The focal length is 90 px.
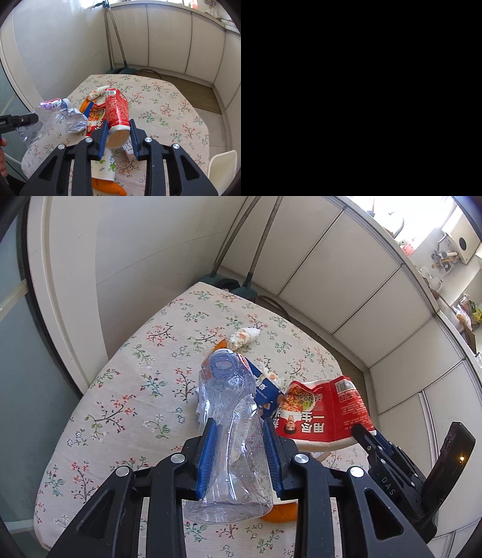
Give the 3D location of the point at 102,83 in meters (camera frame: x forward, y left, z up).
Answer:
(0.422, 0.074, 0.076)

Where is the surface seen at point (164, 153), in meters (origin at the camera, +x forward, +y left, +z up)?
(0.062, -0.039, -0.046)

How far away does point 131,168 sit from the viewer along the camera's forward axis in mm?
176

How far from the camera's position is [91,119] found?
191 millimetres

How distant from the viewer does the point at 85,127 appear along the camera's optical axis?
0.837 ft

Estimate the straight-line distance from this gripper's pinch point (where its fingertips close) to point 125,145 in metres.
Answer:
0.10

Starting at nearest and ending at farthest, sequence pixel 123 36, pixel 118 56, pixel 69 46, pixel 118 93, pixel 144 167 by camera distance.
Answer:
pixel 118 93, pixel 144 167, pixel 69 46, pixel 123 36, pixel 118 56

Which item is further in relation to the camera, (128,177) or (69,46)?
(69,46)

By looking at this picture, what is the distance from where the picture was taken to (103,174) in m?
0.15

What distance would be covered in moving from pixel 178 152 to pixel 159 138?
0.628 ft

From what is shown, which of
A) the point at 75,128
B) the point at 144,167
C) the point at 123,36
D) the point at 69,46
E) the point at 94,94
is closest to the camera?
the point at 144,167

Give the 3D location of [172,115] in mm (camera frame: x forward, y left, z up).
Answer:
(265, -178, -51)

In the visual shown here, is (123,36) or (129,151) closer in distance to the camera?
(129,151)

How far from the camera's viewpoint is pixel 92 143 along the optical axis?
7.4 centimetres

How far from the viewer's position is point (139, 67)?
37.08 inches

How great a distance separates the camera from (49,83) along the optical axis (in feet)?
1.35

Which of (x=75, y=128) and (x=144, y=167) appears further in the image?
(x=75, y=128)

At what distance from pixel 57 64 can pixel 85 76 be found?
0.26 meters

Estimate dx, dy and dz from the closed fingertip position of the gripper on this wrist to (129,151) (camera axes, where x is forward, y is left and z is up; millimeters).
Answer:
(53, -23, -78)

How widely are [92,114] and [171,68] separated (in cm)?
89.7

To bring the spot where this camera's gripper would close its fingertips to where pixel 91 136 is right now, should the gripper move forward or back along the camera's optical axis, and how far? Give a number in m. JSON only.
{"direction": "back", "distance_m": 0.044}

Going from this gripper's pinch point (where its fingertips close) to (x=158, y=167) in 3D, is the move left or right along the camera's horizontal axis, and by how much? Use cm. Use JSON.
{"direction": "right", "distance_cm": 2.5}

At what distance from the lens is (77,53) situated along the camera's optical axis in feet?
1.76

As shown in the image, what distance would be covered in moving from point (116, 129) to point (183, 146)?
22.5 cm

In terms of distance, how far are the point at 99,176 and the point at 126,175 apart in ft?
0.22

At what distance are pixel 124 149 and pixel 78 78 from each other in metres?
0.58

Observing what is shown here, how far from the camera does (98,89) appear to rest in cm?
34.8
